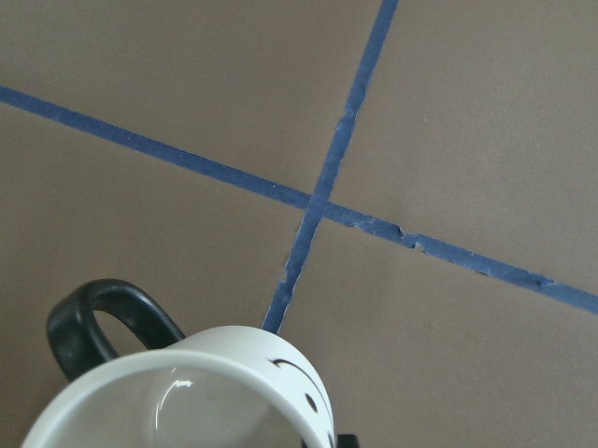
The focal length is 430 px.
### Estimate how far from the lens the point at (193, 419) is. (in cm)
18.0

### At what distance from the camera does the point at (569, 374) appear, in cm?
22.4

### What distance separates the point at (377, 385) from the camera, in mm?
225

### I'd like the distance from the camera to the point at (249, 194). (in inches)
9.9

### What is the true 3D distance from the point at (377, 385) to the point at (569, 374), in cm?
9.9

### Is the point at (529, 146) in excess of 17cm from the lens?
Yep

